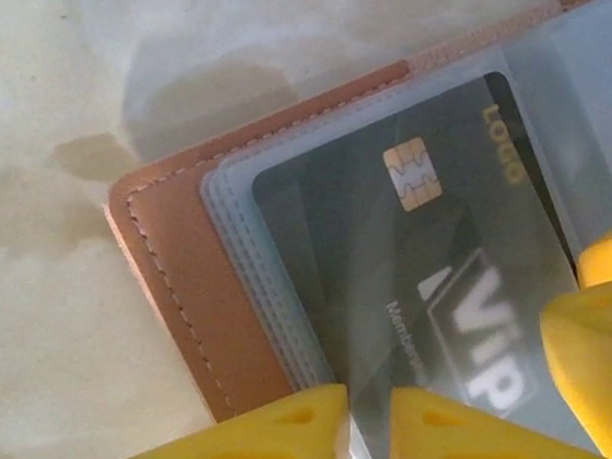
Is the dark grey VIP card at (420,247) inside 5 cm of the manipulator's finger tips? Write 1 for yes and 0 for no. 1
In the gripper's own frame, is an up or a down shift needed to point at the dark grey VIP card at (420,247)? up
